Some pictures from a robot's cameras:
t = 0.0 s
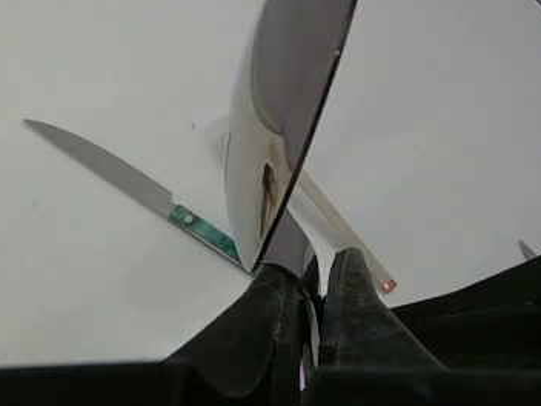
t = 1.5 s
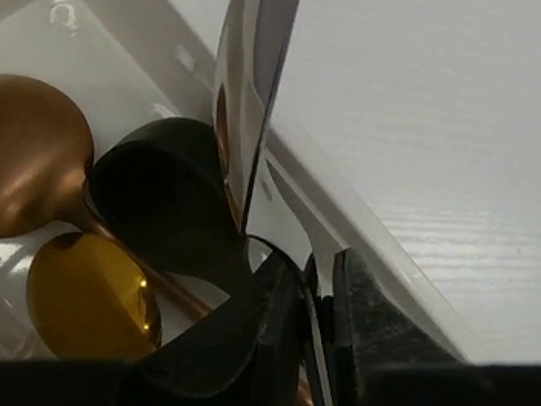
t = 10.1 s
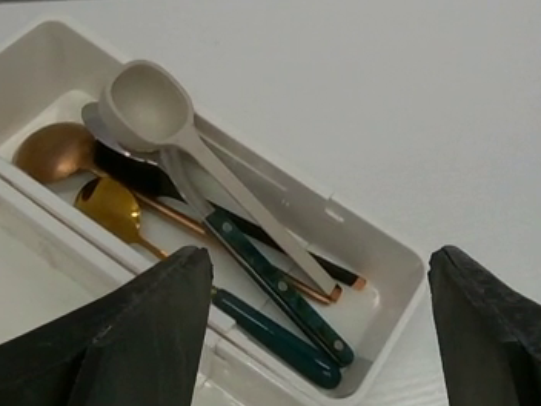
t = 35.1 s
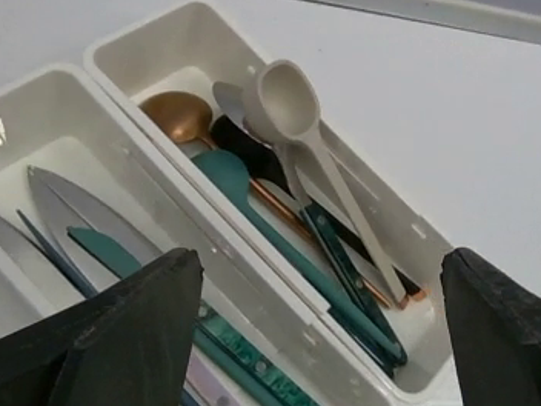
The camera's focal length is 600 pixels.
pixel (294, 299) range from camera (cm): 31.3
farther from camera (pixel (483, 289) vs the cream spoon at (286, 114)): cream spoon at (286, 114)
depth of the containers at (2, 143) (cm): 35.1
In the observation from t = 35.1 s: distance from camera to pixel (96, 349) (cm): 9.1
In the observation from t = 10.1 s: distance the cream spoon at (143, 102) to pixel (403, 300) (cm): 17.5
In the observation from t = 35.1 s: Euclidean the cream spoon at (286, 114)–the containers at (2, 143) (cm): 15.8
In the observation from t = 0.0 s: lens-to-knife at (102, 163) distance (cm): 43.6
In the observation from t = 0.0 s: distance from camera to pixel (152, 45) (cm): 49.6
